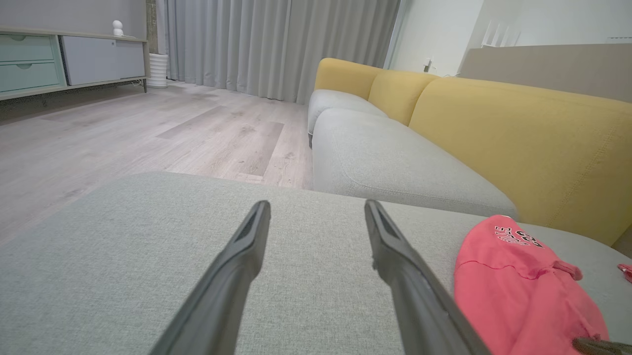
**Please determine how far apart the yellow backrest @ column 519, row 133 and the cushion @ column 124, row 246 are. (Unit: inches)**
About 41.8 inches

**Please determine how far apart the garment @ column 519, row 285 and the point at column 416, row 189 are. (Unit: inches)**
About 16.2 inches

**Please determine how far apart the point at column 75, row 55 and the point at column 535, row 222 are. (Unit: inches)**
About 102.2 inches

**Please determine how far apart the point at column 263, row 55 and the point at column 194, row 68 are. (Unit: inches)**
About 37.5 inches

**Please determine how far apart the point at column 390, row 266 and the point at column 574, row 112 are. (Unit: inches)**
About 36.4 inches

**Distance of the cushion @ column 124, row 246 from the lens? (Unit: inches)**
About 10.0 inches

